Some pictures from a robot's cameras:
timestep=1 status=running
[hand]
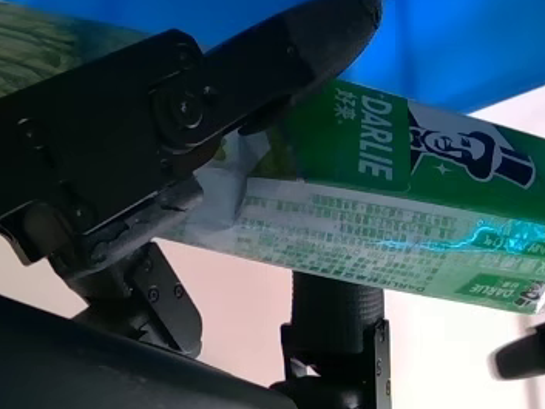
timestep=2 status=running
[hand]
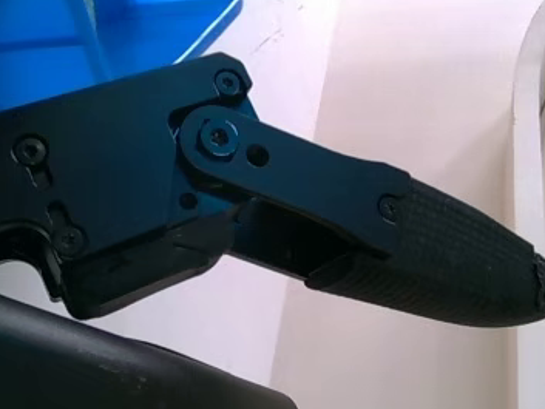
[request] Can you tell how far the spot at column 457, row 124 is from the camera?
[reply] approx. 31 in
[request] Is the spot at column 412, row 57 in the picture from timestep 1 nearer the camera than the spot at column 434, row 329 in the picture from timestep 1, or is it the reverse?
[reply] the spot at column 412, row 57 in the picture from timestep 1
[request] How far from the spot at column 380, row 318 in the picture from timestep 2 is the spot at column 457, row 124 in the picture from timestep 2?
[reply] approx. 11 in
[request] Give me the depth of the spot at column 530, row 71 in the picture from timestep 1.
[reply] approx. 8 in
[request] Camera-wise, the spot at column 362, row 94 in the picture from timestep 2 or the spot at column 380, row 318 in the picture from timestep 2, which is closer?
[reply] the spot at column 380, row 318 in the picture from timestep 2
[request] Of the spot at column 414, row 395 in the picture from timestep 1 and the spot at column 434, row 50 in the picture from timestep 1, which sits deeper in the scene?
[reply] the spot at column 414, row 395 in the picture from timestep 1
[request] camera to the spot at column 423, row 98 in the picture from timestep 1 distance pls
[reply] approx. 8 in
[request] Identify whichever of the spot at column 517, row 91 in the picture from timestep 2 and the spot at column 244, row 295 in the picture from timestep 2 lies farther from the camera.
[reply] the spot at column 517, row 91 in the picture from timestep 2
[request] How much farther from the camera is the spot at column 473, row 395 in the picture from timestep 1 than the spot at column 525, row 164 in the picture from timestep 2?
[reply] 8 in
